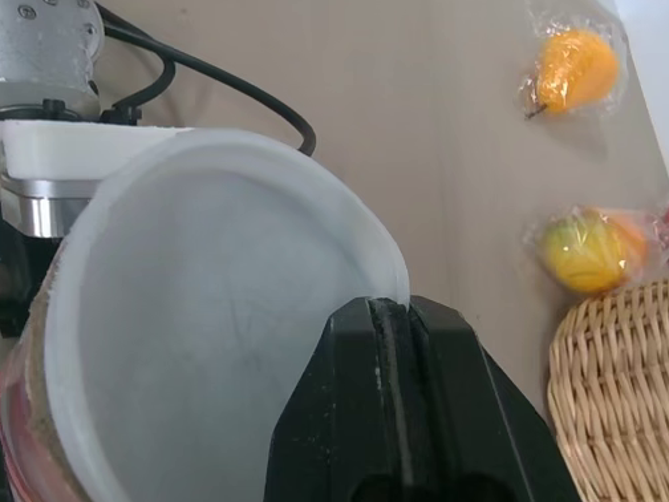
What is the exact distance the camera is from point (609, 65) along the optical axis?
48.3 centimetres

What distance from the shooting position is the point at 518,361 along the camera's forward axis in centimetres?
35.7

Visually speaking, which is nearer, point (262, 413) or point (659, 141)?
point (262, 413)

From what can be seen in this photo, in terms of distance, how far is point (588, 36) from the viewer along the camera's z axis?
483mm

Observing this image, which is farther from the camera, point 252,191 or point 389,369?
point 252,191

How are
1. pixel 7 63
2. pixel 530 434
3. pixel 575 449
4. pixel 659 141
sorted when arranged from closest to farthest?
pixel 530 434, pixel 7 63, pixel 575 449, pixel 659 141

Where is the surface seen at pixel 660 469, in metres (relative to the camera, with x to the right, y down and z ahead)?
(0.193, 0.129, 0.297)

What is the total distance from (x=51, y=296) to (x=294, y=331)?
47 mm

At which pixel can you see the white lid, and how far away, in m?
(210, 347), 0.097 m

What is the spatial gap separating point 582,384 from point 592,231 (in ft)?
0.38

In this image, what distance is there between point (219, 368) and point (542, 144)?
455mm

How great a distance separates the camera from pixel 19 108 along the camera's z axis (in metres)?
0.18

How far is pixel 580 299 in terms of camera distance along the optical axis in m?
0.42

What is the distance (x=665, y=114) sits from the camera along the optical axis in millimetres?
649

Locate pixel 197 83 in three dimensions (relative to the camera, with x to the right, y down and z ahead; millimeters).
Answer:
(-75, -92, 290)

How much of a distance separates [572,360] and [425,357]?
0.33 meters

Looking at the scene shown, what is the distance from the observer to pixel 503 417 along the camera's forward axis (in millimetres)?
61

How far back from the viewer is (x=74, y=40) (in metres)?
0.20
